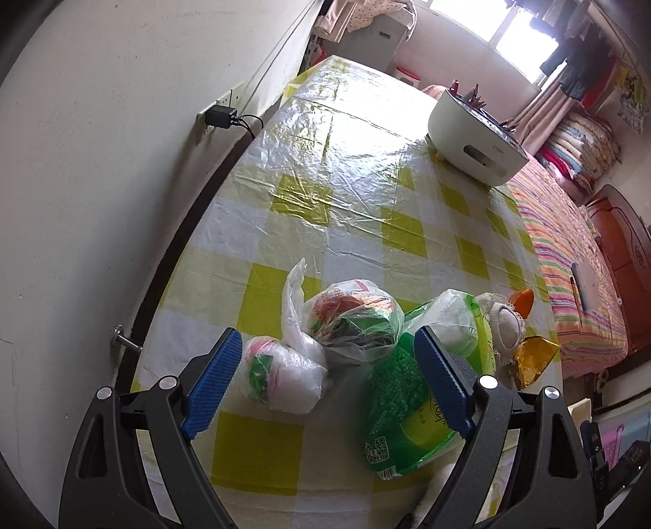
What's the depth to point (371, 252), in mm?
About 236 mm.
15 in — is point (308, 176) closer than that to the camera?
Yes.
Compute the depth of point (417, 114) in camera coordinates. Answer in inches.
About 20.4 in.
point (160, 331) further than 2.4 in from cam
Yes.
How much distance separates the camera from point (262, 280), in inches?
About 7.3 in.
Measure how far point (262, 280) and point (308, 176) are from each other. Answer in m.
About 0.135 m.
